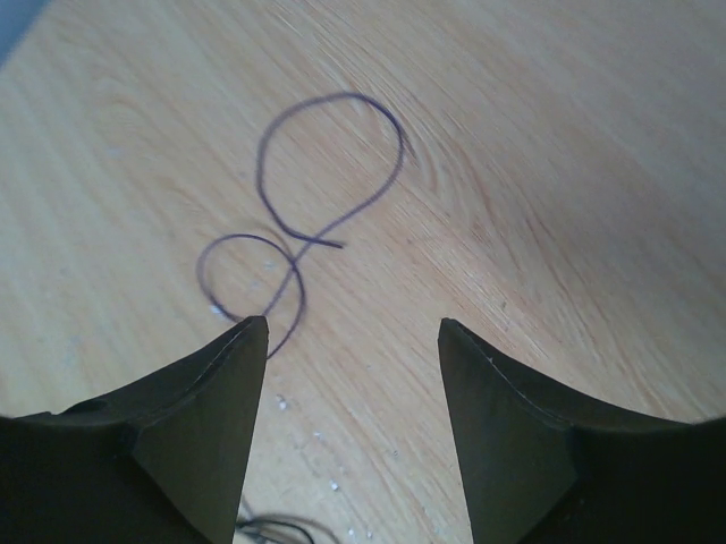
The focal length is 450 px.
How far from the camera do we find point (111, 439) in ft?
0.20

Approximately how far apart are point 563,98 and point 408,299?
0.12m

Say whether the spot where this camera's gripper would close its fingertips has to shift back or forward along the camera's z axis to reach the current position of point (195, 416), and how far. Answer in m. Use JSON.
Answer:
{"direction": "back", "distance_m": 0.060}

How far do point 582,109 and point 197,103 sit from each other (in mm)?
227

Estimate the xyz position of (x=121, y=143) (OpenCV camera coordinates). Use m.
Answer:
(-0.170, -0.092, 0.307)

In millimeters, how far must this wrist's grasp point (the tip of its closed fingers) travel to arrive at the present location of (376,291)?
89

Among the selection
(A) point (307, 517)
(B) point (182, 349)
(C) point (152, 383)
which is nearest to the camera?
(C) point (152, 383)

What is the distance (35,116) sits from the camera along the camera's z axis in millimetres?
340

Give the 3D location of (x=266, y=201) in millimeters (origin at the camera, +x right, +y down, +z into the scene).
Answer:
(-59, -44, 264)

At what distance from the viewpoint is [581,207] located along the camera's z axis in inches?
8.05

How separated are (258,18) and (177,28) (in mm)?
64

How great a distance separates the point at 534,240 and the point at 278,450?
0.18 m

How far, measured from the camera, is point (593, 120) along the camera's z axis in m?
0.20

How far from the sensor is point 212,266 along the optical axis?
274 millimetres

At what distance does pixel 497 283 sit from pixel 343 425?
0.11 m

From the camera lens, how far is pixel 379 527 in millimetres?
228

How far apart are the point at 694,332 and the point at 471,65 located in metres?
0.16

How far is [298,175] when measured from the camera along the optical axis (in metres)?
0.26

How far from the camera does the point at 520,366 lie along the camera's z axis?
0.325 feet

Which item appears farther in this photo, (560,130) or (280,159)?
(280,159)

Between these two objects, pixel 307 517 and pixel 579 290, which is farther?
pixel 307 517

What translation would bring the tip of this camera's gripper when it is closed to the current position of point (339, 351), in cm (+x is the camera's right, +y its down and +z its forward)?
(-0.8, 2.4, 9.3)

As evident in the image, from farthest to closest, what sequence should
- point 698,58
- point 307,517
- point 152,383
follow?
point 307,517 → point 698,58 → point 152,383

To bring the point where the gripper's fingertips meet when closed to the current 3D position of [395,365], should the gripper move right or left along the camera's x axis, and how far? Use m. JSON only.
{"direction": "right", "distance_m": 0.021}

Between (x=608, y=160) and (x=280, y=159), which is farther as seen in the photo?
(x=280, y=159)

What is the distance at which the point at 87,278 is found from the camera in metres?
0.31

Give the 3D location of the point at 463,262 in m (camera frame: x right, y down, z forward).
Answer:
(0.049, -0.006, 0.222)
